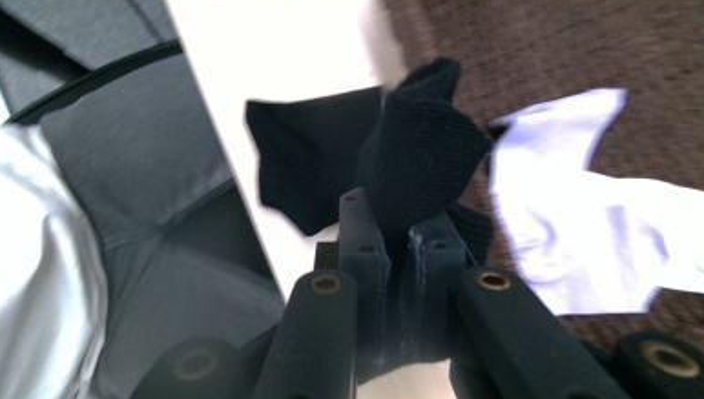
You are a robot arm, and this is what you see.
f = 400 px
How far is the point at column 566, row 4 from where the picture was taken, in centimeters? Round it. 32 cm
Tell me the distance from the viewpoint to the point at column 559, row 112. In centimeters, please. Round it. 30 cm
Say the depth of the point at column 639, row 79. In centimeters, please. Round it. 32 cm
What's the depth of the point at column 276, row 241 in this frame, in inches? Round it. 14 in
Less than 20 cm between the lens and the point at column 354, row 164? No
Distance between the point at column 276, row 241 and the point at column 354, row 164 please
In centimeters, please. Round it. 10 cm
